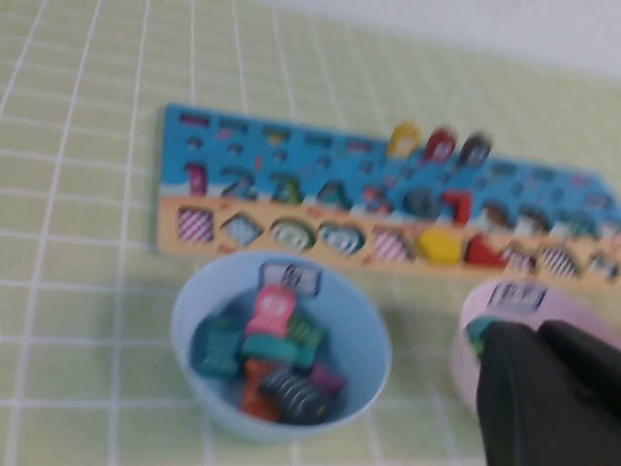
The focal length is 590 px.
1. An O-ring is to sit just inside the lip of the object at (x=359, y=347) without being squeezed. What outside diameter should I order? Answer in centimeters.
11.1
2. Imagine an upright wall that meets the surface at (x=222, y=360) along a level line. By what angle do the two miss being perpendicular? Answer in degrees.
4
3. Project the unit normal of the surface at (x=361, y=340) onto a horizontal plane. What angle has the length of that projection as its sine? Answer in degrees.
78
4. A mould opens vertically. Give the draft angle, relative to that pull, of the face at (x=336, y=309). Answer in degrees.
11
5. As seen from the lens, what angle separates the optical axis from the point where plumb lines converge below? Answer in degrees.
48
